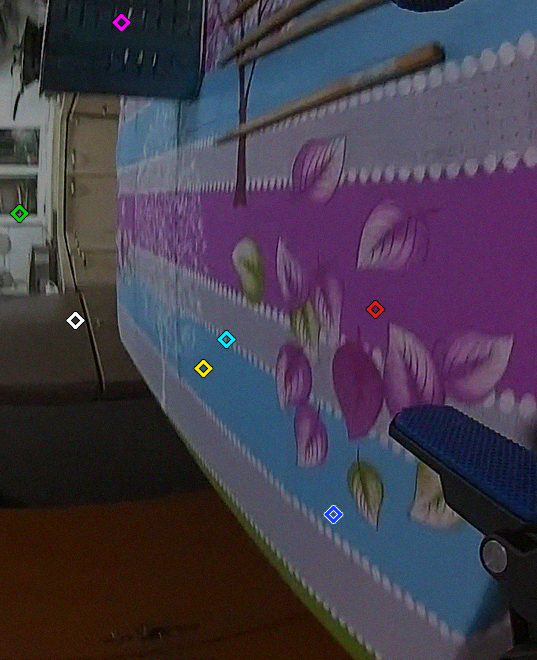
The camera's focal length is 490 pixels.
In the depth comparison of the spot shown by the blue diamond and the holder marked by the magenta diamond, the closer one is the spot shown by the blue diamond.
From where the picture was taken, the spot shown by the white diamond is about 47.1 inches away.
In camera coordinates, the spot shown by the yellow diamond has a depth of 16.8 inches.
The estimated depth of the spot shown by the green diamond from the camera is 131.0 inches.
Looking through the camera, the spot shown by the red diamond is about 8.3 inches away.
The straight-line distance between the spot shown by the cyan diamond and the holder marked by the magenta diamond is 10.8 inches.
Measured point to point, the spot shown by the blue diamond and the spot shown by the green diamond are 147.7 inches apart.
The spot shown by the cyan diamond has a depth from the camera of 14.7 inches.
